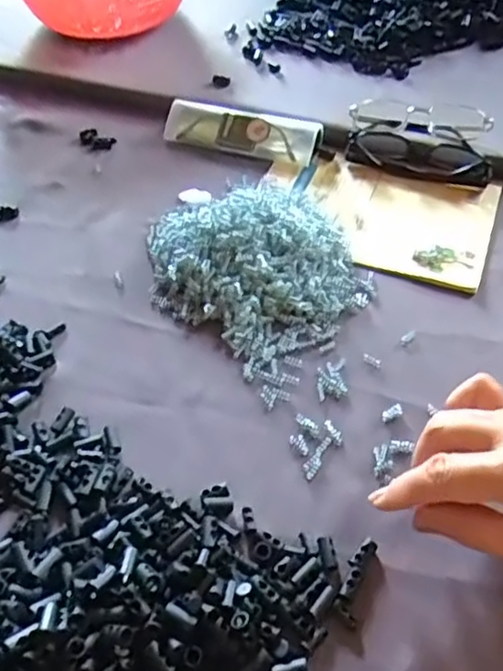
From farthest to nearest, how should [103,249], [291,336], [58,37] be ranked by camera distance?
[58,37] → [103,249] → [291,336]

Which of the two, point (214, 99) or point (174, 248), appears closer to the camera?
point (174, 248)

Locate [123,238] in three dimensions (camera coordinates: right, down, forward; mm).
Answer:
(-112, -85, 555)

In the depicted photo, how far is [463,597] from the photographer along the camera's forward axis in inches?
13.86

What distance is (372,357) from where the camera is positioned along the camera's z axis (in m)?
0.46

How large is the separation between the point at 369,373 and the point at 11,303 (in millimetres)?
284

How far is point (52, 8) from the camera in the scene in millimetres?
712

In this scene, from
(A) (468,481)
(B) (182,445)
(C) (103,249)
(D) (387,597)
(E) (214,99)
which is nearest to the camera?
(A) (468,481)

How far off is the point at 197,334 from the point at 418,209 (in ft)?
0.77

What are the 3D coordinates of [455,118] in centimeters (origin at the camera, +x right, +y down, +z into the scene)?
(19.4, -20.6, 59.0)

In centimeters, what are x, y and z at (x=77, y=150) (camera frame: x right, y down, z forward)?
(-17.6, -18.7, 63.8)

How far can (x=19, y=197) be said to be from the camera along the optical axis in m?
0.59

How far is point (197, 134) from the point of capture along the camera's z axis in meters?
0.63

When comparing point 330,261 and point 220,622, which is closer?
point 220,622

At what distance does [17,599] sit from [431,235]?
39.9 cm

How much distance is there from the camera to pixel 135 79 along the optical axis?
701 mm

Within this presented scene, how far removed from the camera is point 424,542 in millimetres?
363

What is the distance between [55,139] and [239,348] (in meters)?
0.35

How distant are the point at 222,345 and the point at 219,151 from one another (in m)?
0.24

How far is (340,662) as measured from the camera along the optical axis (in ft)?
1.10

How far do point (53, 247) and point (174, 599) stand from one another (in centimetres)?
33.1

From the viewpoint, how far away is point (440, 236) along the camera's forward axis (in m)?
0.53

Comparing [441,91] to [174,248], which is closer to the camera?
[174,248]
